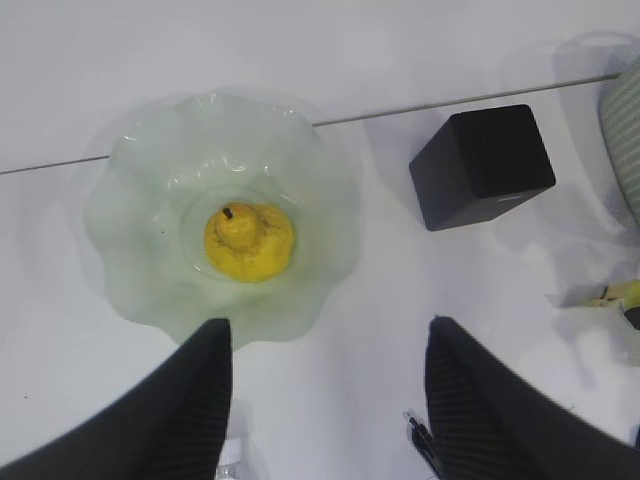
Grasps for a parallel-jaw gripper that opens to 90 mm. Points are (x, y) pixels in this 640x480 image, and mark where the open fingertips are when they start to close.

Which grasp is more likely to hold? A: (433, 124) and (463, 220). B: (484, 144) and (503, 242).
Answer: A

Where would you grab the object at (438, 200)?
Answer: [[439, 124], [479, 218]]

